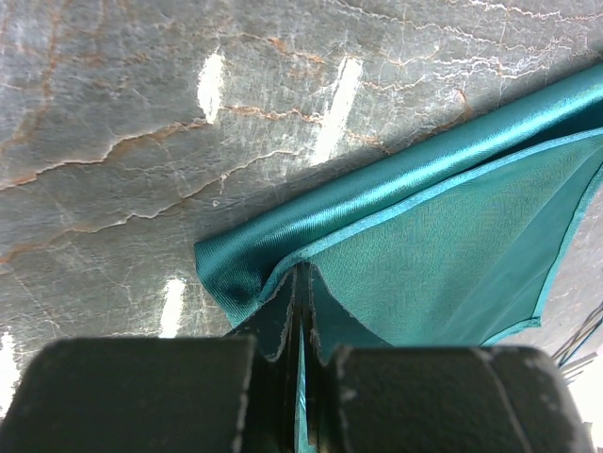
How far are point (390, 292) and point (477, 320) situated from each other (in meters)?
0.12

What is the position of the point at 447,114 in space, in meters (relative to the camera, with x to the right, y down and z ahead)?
(0.055, -0.045, 0.145)

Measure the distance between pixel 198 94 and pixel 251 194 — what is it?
3.6cm

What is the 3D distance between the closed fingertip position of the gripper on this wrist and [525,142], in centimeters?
11.8

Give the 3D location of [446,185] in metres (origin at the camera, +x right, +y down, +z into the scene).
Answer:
(0.060, -0.018, 0.159)

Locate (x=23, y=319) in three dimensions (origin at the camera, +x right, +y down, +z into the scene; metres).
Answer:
(-0.084, 0.027, 0.108)

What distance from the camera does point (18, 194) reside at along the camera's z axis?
90 millimetres

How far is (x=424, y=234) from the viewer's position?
0.604ft

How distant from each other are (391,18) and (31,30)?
0.09 m

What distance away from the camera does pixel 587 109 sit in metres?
0.17

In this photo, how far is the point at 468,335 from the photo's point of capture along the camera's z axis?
0.947 ft

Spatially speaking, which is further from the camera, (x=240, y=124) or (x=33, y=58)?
(x=240, y=124)

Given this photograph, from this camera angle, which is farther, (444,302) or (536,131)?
(444,302)

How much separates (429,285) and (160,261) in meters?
0.15

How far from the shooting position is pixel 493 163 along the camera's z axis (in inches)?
6.49

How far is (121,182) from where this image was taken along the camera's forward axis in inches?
3.93

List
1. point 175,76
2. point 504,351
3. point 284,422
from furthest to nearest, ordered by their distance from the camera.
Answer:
point 175,76 > point 284,422 > point 504,351

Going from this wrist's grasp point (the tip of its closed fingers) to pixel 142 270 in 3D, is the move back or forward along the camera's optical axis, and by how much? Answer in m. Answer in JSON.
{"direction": "back", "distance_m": 0.031}

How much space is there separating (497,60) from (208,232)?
12.6 cm

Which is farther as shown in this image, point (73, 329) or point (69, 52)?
point (73, 329)

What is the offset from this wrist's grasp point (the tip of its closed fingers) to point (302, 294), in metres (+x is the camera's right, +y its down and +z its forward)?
(0.000, 0.002, -0.038)

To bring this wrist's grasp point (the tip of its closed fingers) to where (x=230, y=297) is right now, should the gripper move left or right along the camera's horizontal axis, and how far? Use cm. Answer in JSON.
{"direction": "left", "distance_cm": 2.7}

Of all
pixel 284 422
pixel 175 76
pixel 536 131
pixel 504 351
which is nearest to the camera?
pixel 504 351

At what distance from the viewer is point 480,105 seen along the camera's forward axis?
0.15m

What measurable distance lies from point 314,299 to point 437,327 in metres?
0.18

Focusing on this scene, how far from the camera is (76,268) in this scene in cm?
10.8

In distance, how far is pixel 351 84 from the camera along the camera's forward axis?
117mm
